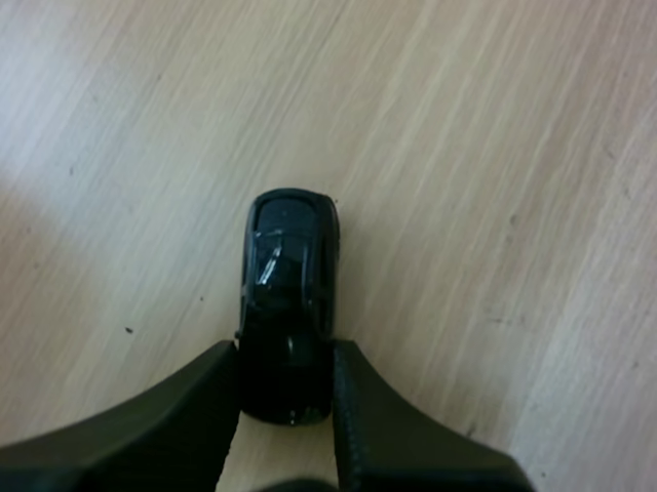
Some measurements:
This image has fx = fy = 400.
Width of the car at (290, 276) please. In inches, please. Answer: 1 in
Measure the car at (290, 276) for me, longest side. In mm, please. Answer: 66 mm
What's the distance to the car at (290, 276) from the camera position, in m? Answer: 0.11 m
